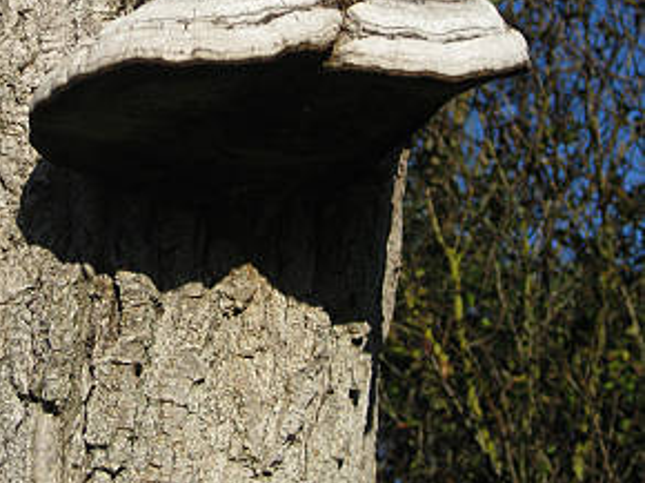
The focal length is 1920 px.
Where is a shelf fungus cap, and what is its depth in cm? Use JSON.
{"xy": [274, 58], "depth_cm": 90.5}
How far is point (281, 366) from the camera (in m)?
1.042
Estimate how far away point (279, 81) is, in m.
0.937
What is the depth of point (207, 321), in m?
1.033
